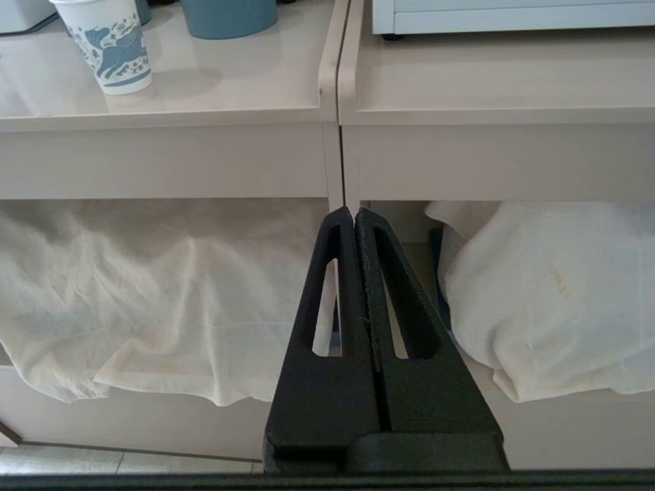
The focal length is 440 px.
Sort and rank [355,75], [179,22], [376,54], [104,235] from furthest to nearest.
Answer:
[104,235]
[179,22]
[376,54]
[355,75]

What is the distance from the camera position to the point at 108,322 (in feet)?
2.63

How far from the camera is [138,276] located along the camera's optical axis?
0.72 metres

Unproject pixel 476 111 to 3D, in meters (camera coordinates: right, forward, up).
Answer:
(0.123, 0.370, 0.111)

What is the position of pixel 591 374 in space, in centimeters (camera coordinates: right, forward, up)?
(40.8, 69.3, -19.9)

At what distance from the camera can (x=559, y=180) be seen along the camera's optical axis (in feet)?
1.36

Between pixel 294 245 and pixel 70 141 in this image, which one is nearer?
pixel 70 141

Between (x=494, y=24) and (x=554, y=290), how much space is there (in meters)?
0.38

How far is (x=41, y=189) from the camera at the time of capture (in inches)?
19.19

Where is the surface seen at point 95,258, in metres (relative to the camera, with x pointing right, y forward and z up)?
(-0.385, 0.722, -0.021)

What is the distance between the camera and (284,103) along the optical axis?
15.55 inches

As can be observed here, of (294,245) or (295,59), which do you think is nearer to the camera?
(295,59)

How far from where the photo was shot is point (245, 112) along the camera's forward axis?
39.3 centimetres

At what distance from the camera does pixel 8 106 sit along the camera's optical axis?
43.6 centimetres

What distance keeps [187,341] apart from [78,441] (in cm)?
56.0

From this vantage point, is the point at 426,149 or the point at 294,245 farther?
the point at 294,245

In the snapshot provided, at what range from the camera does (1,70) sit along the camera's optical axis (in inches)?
20.17

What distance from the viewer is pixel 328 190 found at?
456 millimetres

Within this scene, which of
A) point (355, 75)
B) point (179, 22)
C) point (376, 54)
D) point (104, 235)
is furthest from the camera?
point (104, 235)

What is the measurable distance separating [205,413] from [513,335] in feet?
1.91

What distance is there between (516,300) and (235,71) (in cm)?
50.3

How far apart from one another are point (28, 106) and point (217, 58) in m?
0.20

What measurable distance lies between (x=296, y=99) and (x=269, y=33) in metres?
0.19
